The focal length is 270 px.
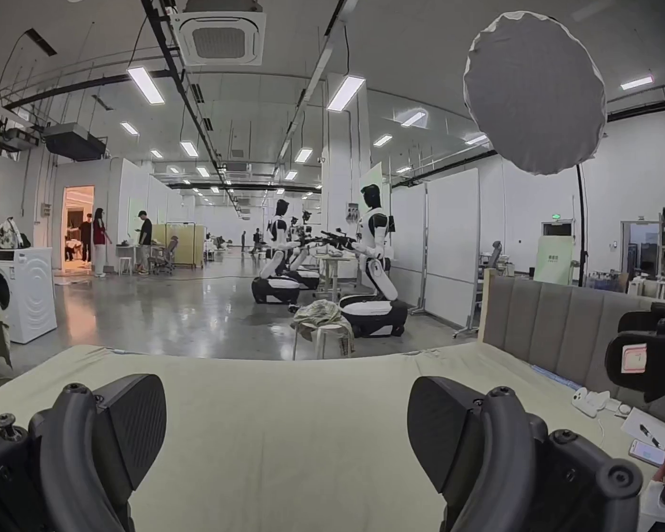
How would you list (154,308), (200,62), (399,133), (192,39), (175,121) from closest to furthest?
1. (192,39)
2. (200,62)
3. (154,308)
4. (175,121)
5. (399,133)

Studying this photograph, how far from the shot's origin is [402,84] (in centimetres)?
607.2

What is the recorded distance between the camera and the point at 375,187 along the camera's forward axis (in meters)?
2.776

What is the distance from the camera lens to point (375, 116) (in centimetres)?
720.8

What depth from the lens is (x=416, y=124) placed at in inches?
302.19

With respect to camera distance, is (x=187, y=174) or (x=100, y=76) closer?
(x=100, y=76)

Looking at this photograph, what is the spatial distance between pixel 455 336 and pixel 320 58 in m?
4.818

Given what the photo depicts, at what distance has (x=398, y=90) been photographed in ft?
20.995

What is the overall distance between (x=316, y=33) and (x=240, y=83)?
2.705 metres

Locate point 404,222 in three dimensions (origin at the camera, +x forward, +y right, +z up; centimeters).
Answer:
(417.7, 115.1, 67.4)

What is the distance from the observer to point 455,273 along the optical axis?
3058mm

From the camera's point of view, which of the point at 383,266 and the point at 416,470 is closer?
the point at 416,470

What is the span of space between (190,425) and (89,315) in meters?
3.246

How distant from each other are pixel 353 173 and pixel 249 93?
369.7 centimetres

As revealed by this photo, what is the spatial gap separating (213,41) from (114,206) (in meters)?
5.348

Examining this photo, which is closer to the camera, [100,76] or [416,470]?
[416,470]

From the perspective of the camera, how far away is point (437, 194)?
131.35 inches

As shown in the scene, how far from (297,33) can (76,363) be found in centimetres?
611.1

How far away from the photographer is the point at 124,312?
9.189 ft

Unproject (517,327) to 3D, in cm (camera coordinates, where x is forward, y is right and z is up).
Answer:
(106.2, 86.6, -28.6)

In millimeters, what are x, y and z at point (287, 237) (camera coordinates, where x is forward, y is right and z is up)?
(3967, -672, 422)

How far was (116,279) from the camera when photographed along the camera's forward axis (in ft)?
15.889

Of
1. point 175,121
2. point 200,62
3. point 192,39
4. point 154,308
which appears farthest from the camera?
point 175,121
